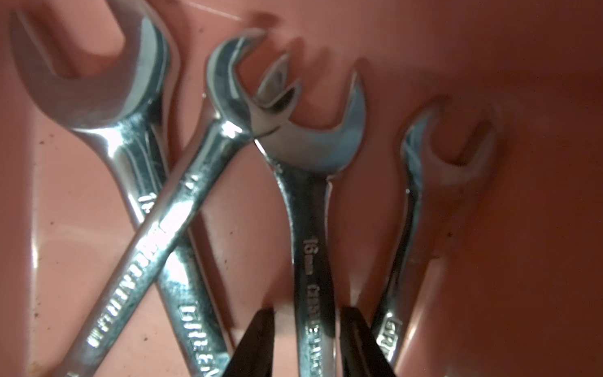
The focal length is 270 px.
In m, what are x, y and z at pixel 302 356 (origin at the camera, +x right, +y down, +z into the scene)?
(0.000, 0.054, 0.098)

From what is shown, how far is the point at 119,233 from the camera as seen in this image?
88 mm

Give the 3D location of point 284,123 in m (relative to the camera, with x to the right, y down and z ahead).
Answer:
(-0.005, -0.018, 0.078)

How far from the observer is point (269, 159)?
8.1cm

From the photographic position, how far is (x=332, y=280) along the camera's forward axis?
3.80 inches

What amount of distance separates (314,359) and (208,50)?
9.7 centimetres

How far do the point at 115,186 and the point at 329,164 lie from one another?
6.4 centimetres

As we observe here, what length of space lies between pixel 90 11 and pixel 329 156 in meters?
0.071

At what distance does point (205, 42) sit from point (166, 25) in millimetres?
10

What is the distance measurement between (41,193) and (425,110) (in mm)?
117

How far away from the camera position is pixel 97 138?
0.071 m

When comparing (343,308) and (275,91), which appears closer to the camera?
(275,91)

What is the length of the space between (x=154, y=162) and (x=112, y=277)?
3.8 centimetres

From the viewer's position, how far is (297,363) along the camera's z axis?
102mm

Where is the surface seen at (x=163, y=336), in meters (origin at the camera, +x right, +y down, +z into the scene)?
(-0.050, 0.049, 0.102)

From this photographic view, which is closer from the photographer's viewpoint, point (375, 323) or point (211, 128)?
point (211, 128)

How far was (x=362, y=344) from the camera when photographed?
0.081 metres

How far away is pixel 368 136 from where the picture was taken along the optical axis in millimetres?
84

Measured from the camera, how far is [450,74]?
0.264ft

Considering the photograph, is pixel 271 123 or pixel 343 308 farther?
pixel 343 308

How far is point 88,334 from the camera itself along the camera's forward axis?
9.1 centimetres
